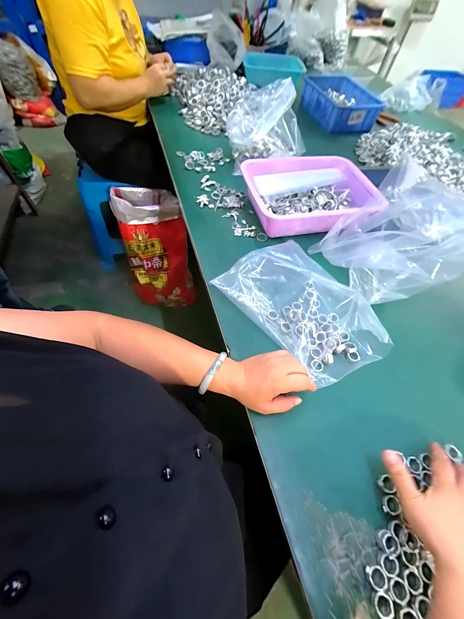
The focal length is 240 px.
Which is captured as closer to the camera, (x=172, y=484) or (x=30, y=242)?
(x=172, y=484)

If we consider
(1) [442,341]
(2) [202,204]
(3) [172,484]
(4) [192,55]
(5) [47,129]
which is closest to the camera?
(3) [172,484]

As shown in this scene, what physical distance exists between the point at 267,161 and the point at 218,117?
1.198 feet

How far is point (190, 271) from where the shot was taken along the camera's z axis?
1183mm

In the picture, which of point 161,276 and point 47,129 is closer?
point 161,276

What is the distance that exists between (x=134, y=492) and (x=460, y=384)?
52.2cm

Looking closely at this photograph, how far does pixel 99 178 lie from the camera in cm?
101.5

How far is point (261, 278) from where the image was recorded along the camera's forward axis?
18.90 inches

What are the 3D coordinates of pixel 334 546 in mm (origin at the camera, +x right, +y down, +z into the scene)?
(121, 279, 283)

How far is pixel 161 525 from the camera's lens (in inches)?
6.20

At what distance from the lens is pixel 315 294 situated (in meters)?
0.462

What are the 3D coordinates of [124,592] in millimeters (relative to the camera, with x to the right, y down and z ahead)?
(-56, 148, 126)

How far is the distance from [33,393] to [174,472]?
4.61 inches

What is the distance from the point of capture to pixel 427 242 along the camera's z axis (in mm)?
384

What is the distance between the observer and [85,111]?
2.613 ft

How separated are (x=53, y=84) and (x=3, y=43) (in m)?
0.305

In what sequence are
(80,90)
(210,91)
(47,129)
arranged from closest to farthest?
(80,90), (210,91), (47,129)

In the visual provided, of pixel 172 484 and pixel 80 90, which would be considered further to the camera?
pixel 80 90

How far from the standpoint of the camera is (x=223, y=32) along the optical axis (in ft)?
3.280

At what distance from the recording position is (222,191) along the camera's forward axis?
62.6 centimetres

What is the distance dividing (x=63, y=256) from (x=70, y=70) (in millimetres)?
956

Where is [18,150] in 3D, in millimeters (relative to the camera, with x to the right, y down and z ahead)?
(-1106, -824, 1245)

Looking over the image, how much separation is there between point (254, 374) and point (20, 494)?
24.8 cm
